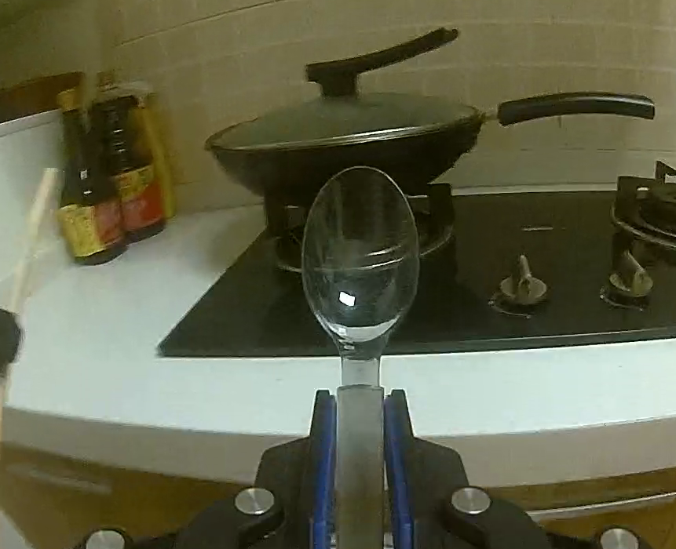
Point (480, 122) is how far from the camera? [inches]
18.9
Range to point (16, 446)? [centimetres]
38.2
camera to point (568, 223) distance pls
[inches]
21.6
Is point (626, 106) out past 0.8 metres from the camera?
nope
